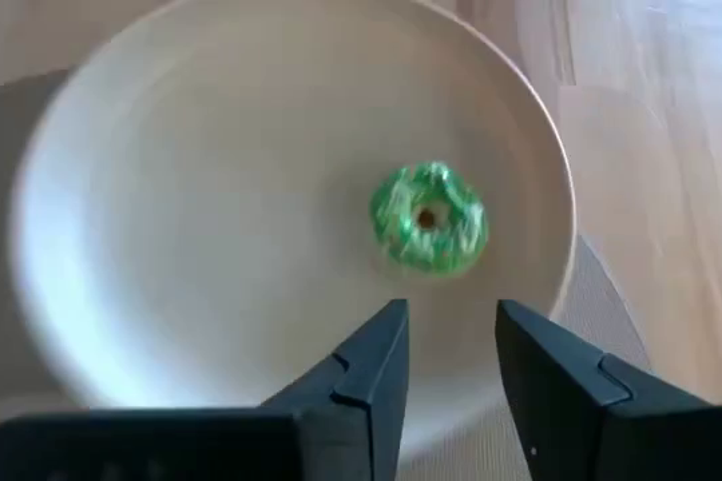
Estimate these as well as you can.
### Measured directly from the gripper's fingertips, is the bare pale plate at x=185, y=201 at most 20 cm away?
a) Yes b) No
a

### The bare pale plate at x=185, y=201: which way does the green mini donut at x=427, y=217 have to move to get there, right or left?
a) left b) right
a

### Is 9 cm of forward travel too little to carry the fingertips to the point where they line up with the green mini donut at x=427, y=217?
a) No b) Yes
a

